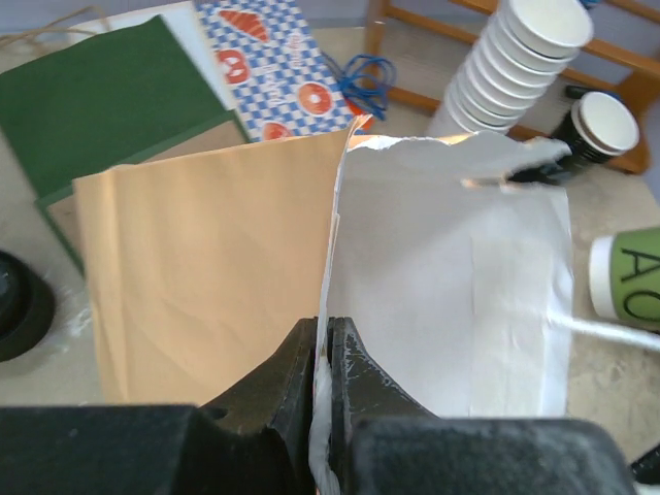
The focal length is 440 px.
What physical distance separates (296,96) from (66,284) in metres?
0.324

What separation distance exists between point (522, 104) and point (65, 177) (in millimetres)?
478

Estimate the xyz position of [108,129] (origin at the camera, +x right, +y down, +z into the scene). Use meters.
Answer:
(-0.232, -0.124, 0.476)

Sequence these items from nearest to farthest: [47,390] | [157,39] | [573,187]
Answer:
[47,390] < [157,39] < [573,187]

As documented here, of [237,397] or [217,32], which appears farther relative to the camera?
[217,32]

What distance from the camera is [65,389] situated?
400 millimetres

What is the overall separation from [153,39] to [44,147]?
0.559 feet

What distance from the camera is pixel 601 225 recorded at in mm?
661

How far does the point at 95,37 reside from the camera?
0.504 m

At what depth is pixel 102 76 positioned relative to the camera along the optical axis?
19.35 inches

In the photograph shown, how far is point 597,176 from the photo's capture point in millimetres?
701

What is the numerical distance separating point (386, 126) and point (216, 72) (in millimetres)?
230

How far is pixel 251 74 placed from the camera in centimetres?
54.2

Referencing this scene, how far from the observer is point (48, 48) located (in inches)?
20.42

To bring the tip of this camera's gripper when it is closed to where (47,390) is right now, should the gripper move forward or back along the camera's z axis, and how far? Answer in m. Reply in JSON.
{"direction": "forward", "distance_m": 0.249}

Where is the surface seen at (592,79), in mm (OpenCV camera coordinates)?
(465, -297, 760)

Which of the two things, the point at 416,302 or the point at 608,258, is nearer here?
the point at 416,302

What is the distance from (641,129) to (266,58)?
64.0cm

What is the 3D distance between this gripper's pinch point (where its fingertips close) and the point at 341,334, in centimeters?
2.7

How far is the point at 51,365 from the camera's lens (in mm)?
405

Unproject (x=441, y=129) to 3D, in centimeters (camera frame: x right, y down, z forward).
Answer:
(13.8, -14.5, 53.8)

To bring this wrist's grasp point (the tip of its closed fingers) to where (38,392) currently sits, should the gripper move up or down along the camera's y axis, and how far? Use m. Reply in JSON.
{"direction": "down", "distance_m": 0.100}

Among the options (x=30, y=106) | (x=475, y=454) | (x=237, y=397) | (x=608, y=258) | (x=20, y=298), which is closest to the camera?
(x=475, y=454)

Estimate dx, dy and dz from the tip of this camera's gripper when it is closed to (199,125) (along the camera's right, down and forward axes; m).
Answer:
(-0.131, -0.150, 0.308)

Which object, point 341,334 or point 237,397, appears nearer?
point 237,397

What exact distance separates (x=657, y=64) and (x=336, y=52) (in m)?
0.443

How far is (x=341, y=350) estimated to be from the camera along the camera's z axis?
10.9 cm
